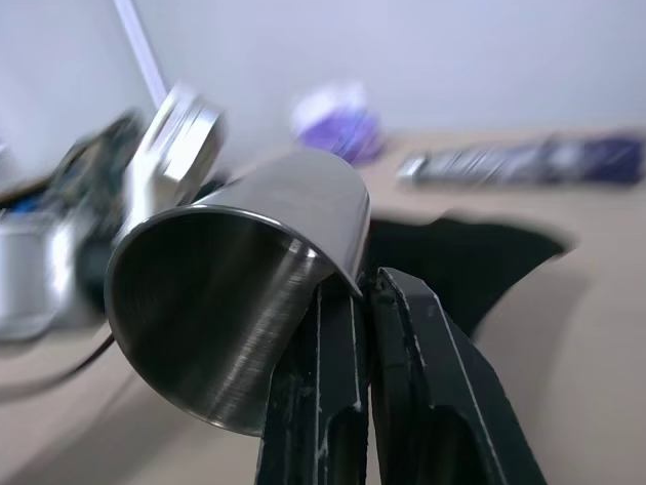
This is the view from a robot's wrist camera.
> Can you see whether the surface at (221, 317) or the surface at (560, 144) is farther from the camera?
the surface at (560, 144)
> Point to a metal cup, then give the depth in meters.
(241, 302), 0.136 m
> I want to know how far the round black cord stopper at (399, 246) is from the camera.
no round black cord stopper visible
